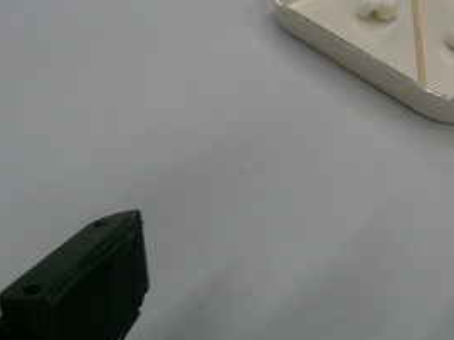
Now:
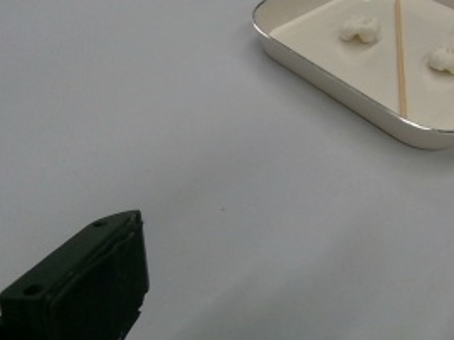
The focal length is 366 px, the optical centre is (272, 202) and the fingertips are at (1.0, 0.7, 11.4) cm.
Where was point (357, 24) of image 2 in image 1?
[375, 1]
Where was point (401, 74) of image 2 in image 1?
[420, 50]
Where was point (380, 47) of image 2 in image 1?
[398, 25]
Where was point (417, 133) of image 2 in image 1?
[439, 104]
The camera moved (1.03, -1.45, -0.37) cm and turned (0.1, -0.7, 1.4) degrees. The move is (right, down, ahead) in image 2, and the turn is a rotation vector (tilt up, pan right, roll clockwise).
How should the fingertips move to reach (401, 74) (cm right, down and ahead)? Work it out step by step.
Same point in image 1: (420, 50)
Lens distortion: small
Corrected for the turn = (420, 50) rotated by (-0.1, 0.7, -1.4) degrees = (421, 46)
Parallax in y = 46 - 74 = -28 px
Pixels from centre = 46 - 202 = -156 px
Depth = (focal length * move down - pixels from centre * move ahead) / parallax = (366 * (-1.45) - (-156) * (-0.37)) / (-28) = (-530.7 - 57.72) / (-28) = -588.42 / (-28) = 21.0 cm
Right of the camera = (x - centre x) * depth / focal length = (401 - 272) * 21.0 / 366 = 7.4 cm
Down from the camera = (y - centre y) * depth / focal length = (74 - 202) * 21.0 / 366 = -7.3 cm
Offset = (right, down, depth) - fingertips = (7.4, -7.3, 21.0) - (1.0, 0.7, 11.4) = (6.4, -8.0, 9.6) cm
Between the fingers? no
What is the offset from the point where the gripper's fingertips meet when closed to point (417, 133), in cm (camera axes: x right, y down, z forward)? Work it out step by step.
Same point in image 1: (439, 104)
Lens distortion: small
Corrected for the turn = (439, 104) rotated by (-0.1, 0.7, -1.4) degrees = (442, 100)
Parallax in y = 100 - 133 = -33 px
Pixels from centre = 100 - 202 = -102 px
Depth = (focal length * move down - pixels from centre * move ahead) / parallax = (366 * (-1.45) - (-102) * (-0.37)) / (-33) = (-530.7 - 37.74) / (-33) = -568.44 / (-33) = 17.2 cm
Right of the camera = (x - centre x) * depth / focal length = (417 - 272) * 17.2 / 366 = 6.8 cm
Down from the camera = (y - centre y) * depth / focal length = (133 - 202) * 17.2 / 366 = -3.2 cm
Offset = (right, down, depth) - fingertips = (6.8, -3.2, 17.2) - (1.0, 0.7, 11.4) = (5.8, -3.9, 5.8) cm
Between the fingers? no
